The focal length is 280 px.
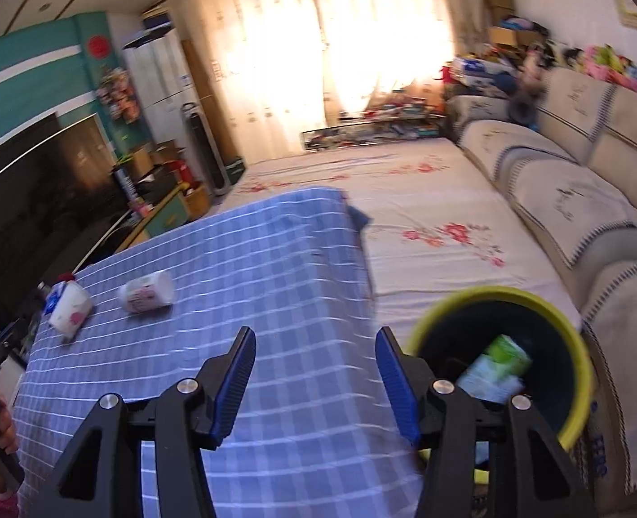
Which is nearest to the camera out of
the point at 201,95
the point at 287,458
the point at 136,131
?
the point at 287,458

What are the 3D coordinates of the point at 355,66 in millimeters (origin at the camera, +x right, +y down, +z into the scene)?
(343, -1754, 2064)

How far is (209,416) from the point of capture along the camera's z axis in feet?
0.207

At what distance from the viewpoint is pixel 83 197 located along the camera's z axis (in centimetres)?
132.3

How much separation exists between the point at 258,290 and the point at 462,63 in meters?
2.219

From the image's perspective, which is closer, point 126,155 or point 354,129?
point 126,155

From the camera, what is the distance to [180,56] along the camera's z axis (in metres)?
1.725

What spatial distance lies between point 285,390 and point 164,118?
259.0cm

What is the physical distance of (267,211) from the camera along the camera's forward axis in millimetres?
411

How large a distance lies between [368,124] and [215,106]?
1501mm

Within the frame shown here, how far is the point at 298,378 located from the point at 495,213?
1.306 meters

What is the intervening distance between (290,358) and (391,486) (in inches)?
5.60

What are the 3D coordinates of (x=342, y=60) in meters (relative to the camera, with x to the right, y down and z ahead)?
(0.224, -1.807, 2.031)

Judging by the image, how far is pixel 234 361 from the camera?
3.45 inches

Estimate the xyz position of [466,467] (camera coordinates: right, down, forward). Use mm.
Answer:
(33, 46, 42)

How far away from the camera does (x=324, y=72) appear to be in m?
2.130

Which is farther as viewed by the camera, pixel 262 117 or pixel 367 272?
pixel 262 117

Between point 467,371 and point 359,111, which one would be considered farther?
point 359,111

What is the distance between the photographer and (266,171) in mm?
2202

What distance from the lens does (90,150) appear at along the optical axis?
1.328m

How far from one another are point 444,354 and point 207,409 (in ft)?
1.092

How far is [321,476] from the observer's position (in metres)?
0.151

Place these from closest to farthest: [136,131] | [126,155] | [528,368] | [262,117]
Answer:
[528,368] → [126,155] → [136,131] → [262,117]
